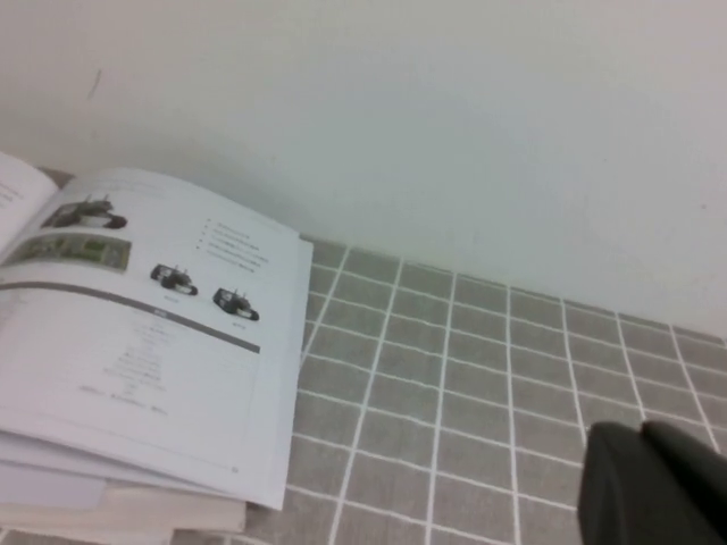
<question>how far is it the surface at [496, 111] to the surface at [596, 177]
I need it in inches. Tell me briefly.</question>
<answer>Going straight from the surface at [496, 111] to the surface at [596, 177] covers 4 inches.</answer>
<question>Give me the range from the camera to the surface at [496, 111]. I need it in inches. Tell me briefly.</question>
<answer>The estimated depth of the surface at [496, 111] from the camera is 21 inches.</answer>
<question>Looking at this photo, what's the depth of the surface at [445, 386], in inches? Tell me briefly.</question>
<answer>In camera coordinates, the surface at [445, 386] has a depth of 19 inches.</answer>
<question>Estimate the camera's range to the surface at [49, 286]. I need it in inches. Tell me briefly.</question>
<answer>From the viewpoint of this photo, the surface at [49, 286] is 16 inches away.</answer>
